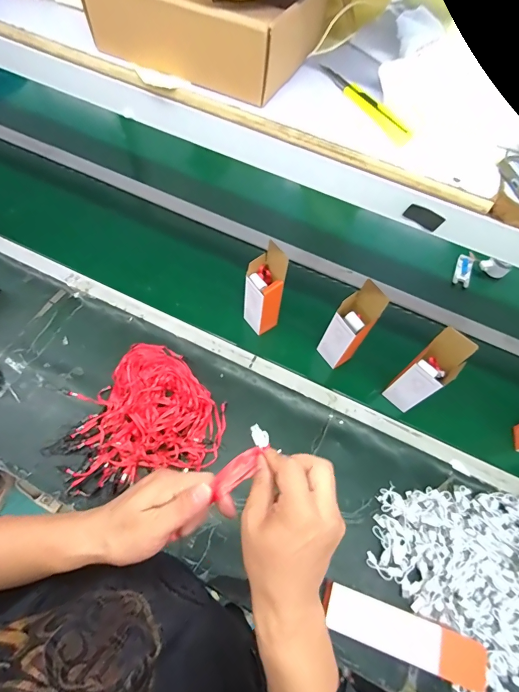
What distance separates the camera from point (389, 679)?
0.606 metres

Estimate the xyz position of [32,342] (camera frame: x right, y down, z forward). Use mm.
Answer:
(-526, -8, 840)

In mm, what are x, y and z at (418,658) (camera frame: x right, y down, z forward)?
(240, 471, 546)

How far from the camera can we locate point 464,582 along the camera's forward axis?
25.28 inches

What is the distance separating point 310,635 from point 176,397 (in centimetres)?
50.9

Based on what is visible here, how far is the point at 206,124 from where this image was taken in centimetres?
42.0

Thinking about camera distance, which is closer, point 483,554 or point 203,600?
point 203,600

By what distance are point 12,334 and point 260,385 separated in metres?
0.594

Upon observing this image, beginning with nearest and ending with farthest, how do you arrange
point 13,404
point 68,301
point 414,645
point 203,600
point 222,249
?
point 203,600
point 414,645
point 13,404
point 68,301
point 222,249

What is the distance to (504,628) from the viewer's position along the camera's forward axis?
0.601 meters

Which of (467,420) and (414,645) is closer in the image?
(414,645)

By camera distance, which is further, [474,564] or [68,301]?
[68,301]

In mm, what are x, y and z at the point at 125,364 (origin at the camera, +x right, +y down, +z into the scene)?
(-302, 41, 815)

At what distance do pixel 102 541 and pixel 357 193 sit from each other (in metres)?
0.421

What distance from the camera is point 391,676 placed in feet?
1.989

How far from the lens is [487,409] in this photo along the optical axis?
92.9 centimetres

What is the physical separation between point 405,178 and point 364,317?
0.372 m

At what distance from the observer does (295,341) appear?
888 millimetres

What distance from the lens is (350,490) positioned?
0.734 m

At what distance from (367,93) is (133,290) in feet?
2.555

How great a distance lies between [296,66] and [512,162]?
256mm

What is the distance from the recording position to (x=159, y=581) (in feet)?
1.259

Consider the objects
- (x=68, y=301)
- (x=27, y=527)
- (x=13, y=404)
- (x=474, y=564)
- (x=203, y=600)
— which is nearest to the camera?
(x=27, y=527)
